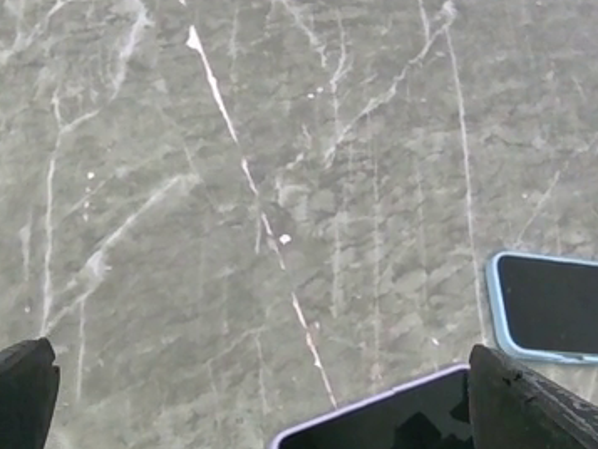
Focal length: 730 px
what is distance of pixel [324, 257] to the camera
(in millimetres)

I'd say 475 mm.

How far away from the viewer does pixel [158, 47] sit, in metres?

0.512 m from the camera.

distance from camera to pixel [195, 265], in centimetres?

Close to 44.3 cm.

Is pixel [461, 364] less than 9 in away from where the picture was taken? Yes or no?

no

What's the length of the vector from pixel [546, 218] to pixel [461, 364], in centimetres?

They're about 16.0 cm apart.

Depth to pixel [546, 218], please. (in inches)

Pixel [546, 218] sits about 21.8 in away.

